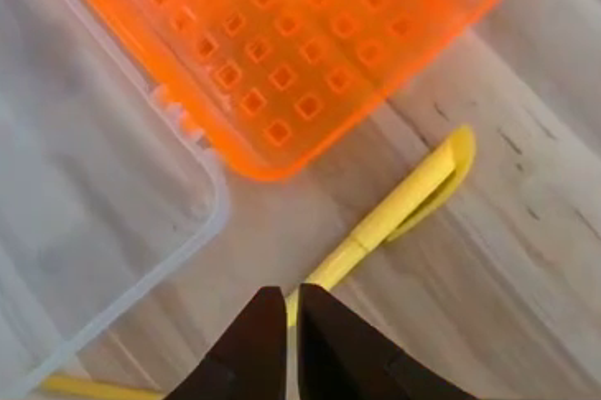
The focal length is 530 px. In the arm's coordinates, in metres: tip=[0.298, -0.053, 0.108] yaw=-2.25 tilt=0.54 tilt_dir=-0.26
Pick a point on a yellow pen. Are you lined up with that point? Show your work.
Yellow pen: at (399, 214)
Going straight down, the gripper lands at: (330, 295)
Gap right in the image ≈ 0.028 m
Gap up in the image ≈ 0.032 m
Image right, in the arm's axes = (cos(yaw), sin(yaw)) = (cos(-2.25), sin(-2.25)) = (-0.628, -0.778)
Image up, in the arm's axes = (-sin(yaw), cos(yaw)) = (0.778, -0.628)
Move = gap right · image right + gap up · image up = 0.028 · (-0.628, -0.778) + 0.032 · (0.778, -0.628) = (0.007, -0.042) m
Goal = tip + move = (0.298, -0.053) + (0.007, -0.042) = (0.305, -0.095) m
Distance to move = √(0.007² + (-0.042)²) = 0.043 m
Lined up (within 0.02 m)? 0.043 ≥ 0.02, so no
